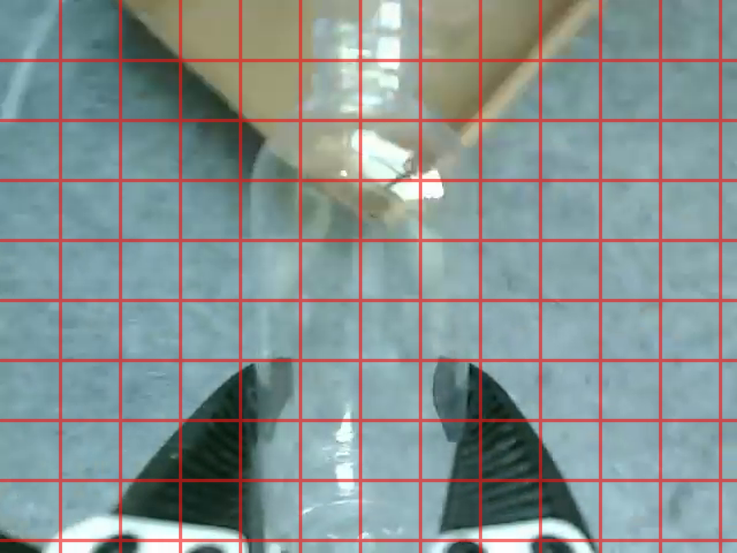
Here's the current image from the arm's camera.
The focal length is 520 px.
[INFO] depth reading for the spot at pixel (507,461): 9.1 centimetres
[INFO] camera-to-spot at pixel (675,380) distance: 27.1 centimetres
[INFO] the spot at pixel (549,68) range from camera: 24.3 centimetres
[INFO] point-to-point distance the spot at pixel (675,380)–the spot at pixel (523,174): 13.5 centimetres
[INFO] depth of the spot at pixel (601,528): 27.8 centimetres
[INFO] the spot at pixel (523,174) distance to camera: 24.8 centimetres
